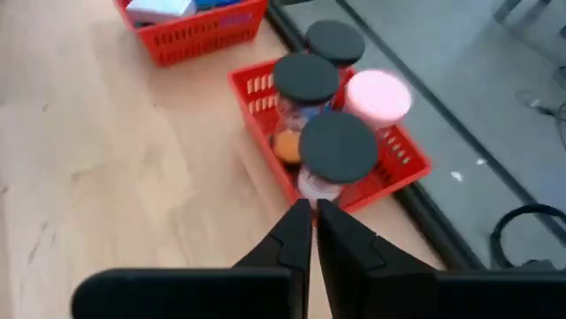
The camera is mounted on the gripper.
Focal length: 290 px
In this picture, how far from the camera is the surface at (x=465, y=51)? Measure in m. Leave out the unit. 1.699
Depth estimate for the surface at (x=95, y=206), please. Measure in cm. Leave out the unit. 22.8
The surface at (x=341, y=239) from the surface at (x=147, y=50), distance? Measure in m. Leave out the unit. 0.293
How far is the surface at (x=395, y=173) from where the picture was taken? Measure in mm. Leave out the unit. 243
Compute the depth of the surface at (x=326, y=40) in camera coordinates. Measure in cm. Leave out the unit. 20.3
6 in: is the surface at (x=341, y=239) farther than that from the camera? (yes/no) no
